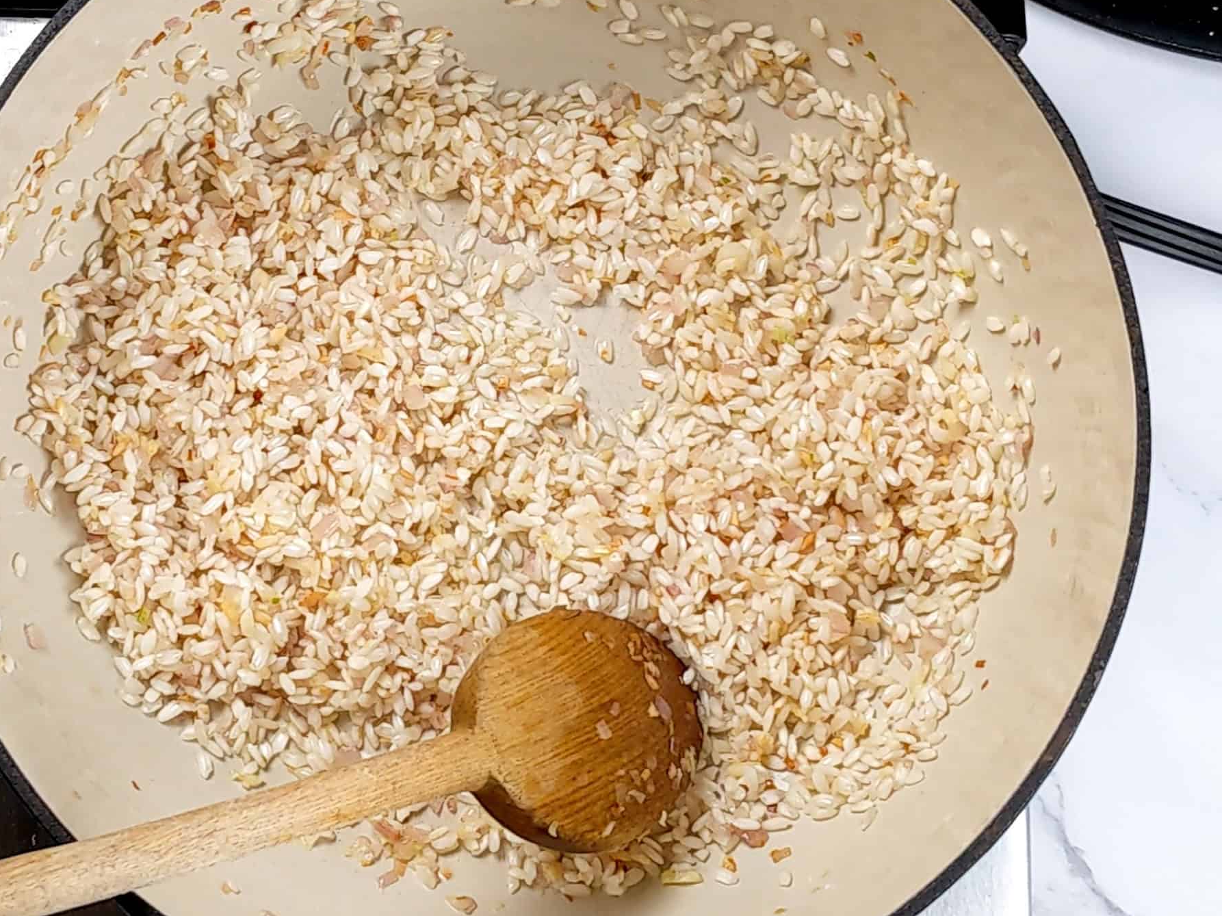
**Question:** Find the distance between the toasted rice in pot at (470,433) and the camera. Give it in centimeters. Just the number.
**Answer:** 57.0

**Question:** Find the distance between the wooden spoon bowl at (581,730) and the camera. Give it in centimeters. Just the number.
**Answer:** 50.7

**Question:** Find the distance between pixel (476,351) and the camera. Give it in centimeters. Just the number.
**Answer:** 57.6

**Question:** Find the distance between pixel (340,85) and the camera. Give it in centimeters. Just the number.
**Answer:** 57.5

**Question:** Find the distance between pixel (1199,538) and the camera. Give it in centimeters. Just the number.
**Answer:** 62.5

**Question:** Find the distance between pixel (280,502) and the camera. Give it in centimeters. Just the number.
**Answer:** 56.0

